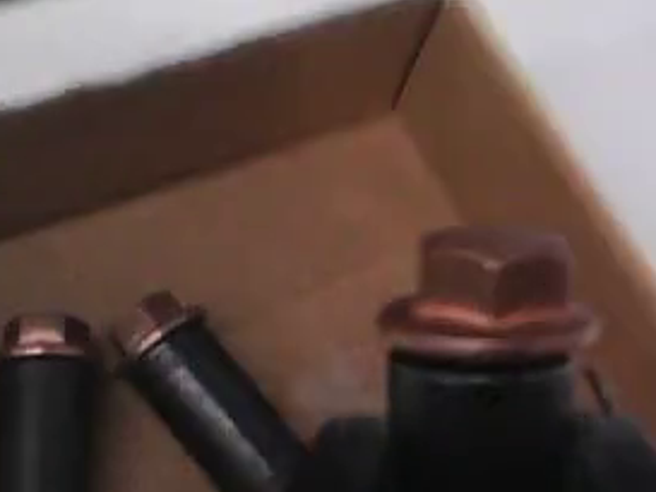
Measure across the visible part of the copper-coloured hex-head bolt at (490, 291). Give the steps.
True size ≈ 1.2 cm
Edge pixels: (487, 361), (493, 229)
Size in the image = √((493 - 487)² + (361 - 229)²) = 132 px
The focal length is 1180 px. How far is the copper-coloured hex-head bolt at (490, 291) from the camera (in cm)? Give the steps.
Depth = focal length · true size / size in the image = 1180 · 1.2 / 132 = 10.7 cm
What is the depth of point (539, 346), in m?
0.104
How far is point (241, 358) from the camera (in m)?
0.237
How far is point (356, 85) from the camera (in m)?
0.252
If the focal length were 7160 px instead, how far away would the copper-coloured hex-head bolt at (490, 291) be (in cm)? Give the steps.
Depth = focal length · true size / size in the image = 7160 · 1.2 / 132 = 65.1 cm
